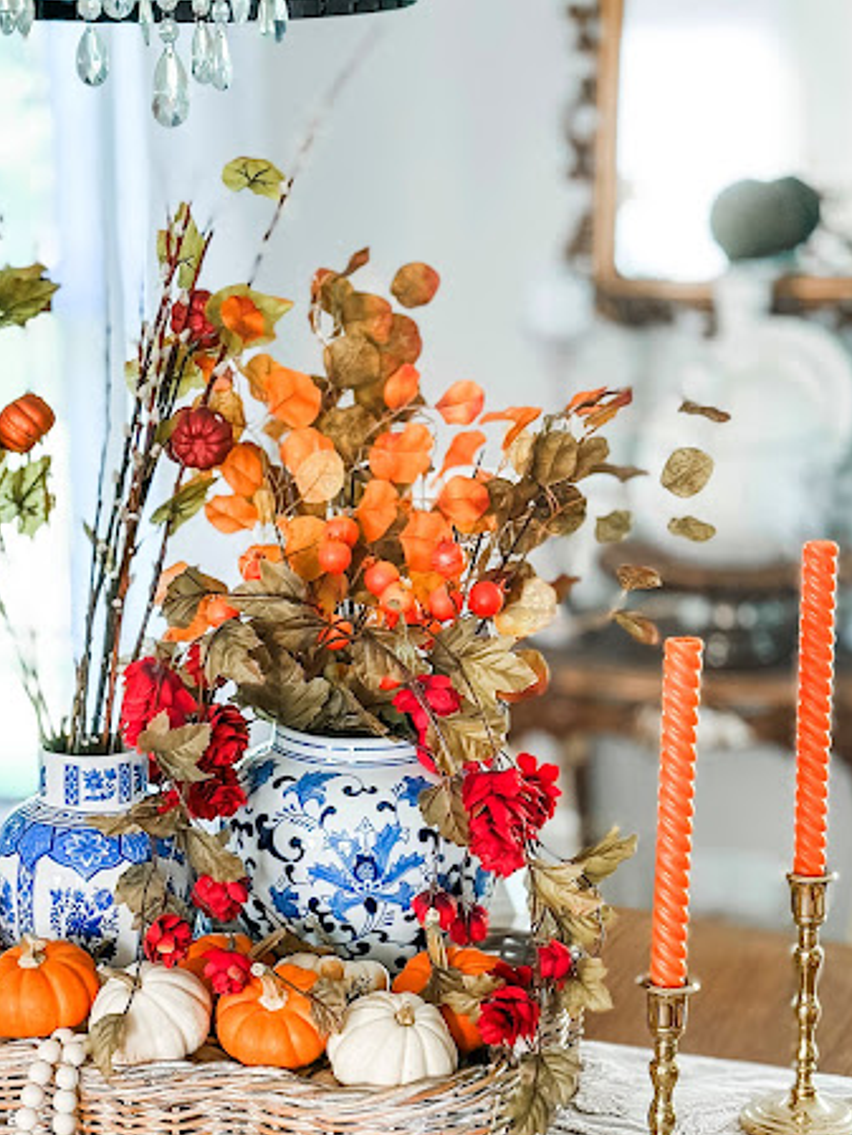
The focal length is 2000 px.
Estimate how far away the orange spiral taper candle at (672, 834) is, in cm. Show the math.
Edge pixels: (683, 637), (667, 990)
Real size ≈ 21.2 cm
Size in pixels = √((683 - 667)² + (990 - 637)²) = 353 px
Distance from the camera = focal length · real size / size in pixels = 2000 · 21.2 / 353 = 120.1 cm
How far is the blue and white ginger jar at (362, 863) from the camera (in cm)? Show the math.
Edge pixels: (246, 878), (490, 878)
Real size ≈ 15.5 cm
Size in pixels = 490 - 246 = 244 px
Distance from the camera = focal length · real size / size in pixels = 2000 · 15.5 / 244 = 127.0 cm
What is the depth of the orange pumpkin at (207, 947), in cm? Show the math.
Edge pixels: (183, 969), (246, 935)
Real size ≈ 4.6 cm
Size in pixels = √((246 - 183)² + (969 - 935)²) = 72 px
Distance from the camera = focal length · real size / size in pixels = 2000 · 4.6 / 72 = 127.8 cm
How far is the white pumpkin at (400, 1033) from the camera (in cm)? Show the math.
Edge pixels: (326, 1046), (456, 1047)
Real size ≈ 7.7 cm
Size in pixels = √((456 - 326)² + (1047 - 1046)²) = 130 px
Distance from the camera = focal length · real size / size in pixels = 2000 · 7.7 / 130 = 118.5 cm
